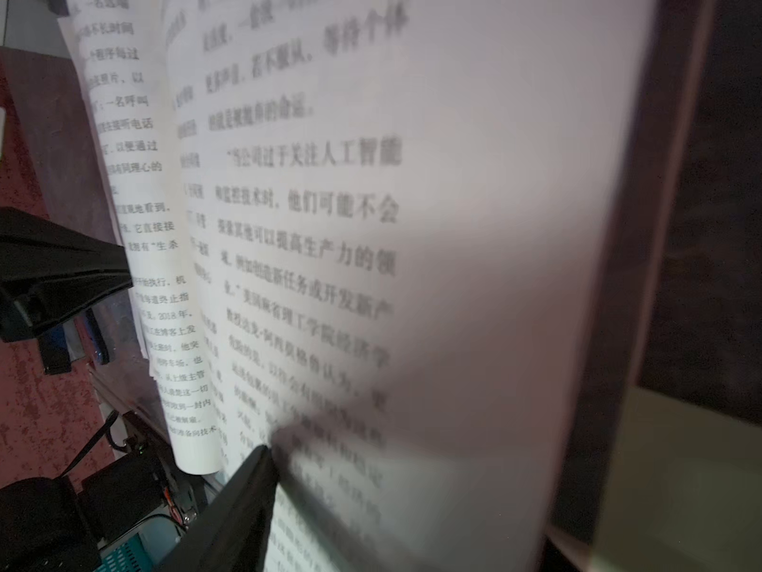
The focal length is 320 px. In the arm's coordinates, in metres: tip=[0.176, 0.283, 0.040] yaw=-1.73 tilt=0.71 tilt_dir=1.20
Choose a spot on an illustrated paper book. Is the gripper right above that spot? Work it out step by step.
Illustrated paper book: at (362, 161)
Spot straight below the gripper: (360, 464)
Gap right in the image ≈ 0.012 m
Gap up in the image ≈ 0.079 m
Image right, in the arm's axes = (cos(yaw), sin(yaw)) = (cos(-1.73), sin(-1.73)) = (-0.159, -0.987)
Image up, in the arm's axes = (-sin(yaw), cos(yaw)) = (0.987, -0.159)
Move = gap right · image right + gap up · image up = 0.012 · (-0.159, -0.987) + 0.079 · (0.987, -0.159) = (0.076, -0.024) m
Target = tip + move = (0.176, 0.283) + (0.076, -0.024) = (0.252, 0.259) m
Distance to move = √(0.076² + (-0.024)²) = 0.080 m
Lined up (within 0.02 m)? 0.080 ≥ 0.02, so no
